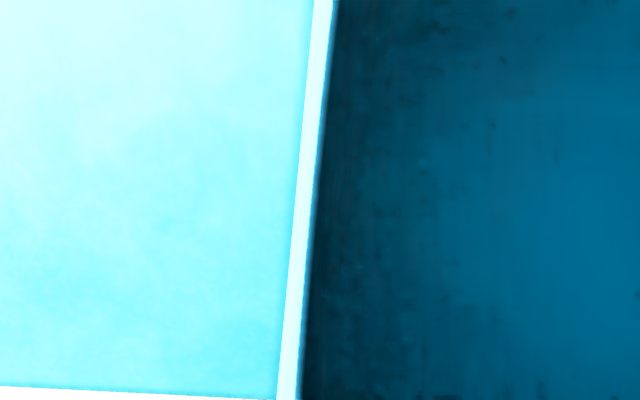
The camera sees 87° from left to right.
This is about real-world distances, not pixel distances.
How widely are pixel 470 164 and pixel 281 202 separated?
112.4 centimetres

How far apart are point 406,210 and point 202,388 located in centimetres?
154.5

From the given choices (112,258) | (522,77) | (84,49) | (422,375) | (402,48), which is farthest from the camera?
(112,258)

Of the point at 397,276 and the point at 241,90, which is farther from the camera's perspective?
the point at 241,90

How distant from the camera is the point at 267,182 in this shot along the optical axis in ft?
3.902

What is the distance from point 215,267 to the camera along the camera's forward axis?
4.131 ft

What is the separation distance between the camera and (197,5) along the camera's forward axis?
3.419ft

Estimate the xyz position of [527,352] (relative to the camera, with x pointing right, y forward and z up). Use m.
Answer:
(0.043, 0.070, -0.032)

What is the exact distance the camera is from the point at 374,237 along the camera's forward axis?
0.209m

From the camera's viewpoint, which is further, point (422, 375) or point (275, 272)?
point (275, 272)

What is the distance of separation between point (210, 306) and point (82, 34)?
1.005m

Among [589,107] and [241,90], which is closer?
[589,107]

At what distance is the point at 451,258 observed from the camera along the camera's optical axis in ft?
0.351

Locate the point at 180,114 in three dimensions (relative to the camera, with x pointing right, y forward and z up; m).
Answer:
(-0.461, 1.119, 0.283)

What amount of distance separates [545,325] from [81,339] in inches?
65.09

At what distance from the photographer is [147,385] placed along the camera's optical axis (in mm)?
1372

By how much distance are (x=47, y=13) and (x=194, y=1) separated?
1.460 feet

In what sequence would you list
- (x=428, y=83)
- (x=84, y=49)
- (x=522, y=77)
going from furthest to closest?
(x=84, y=49), (x=428, y=83), (x=522, y=77)

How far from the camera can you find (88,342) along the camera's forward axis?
4.301 feet

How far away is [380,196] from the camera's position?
20.3 centimetres

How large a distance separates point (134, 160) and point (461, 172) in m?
1.248

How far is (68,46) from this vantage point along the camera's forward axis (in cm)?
105.3

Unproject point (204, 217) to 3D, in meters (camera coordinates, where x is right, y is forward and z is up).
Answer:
(-0.413, 1.210, -0.063)
